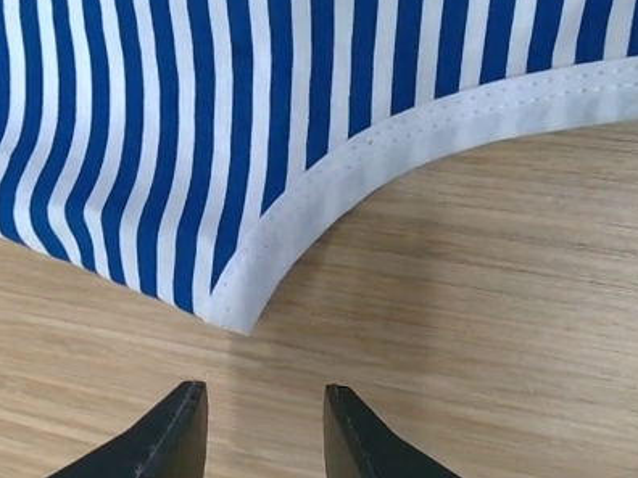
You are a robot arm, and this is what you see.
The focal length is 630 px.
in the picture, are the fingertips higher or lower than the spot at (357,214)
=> Lower
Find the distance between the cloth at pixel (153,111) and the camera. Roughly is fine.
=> 160 millimetres
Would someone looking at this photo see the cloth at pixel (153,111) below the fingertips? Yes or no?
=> No
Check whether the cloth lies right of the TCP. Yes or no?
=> No
